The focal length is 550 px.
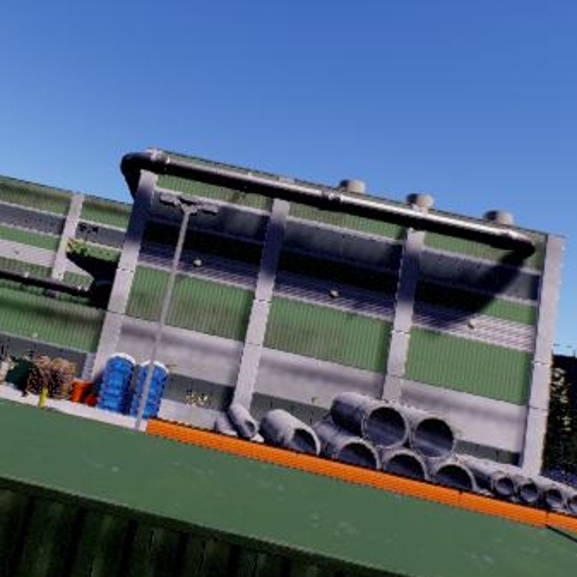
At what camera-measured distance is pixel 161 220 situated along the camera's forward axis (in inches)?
1230

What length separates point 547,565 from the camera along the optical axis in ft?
12.5

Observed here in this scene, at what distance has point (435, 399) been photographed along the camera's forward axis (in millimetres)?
33074

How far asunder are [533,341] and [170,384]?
20721mm

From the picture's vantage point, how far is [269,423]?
28478 mm

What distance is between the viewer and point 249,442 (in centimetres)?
2191

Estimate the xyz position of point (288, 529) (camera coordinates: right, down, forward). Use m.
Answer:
(-0.03, 1.24, 3.00)

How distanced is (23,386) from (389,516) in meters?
28.3

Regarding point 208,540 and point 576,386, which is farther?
point 576,386

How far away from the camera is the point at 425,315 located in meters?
33.5

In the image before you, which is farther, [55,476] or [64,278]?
[64,278]

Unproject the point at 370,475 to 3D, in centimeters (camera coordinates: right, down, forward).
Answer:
(292, 707, 2259)

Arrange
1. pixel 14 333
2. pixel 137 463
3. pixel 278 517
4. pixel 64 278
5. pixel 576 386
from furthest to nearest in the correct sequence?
pixel 576 386 → pixel 64 278 → pixel 14 333 → pixel 137 463 → pixel 278 517

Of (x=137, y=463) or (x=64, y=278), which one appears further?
(x=64, y=278)

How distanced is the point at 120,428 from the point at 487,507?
21750 millimetres

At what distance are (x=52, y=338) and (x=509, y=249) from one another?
1033 inches

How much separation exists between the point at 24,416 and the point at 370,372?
29.5 m

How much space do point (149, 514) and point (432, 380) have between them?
31925 mm

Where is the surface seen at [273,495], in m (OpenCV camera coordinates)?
(-0.13, 1.31, 3.66)

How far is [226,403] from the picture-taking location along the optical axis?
102 feet

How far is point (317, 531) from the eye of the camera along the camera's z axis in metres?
3.12

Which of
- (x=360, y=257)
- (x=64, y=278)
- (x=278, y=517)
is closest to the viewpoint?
(x=278, y=517)

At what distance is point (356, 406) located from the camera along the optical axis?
2724 centimetres
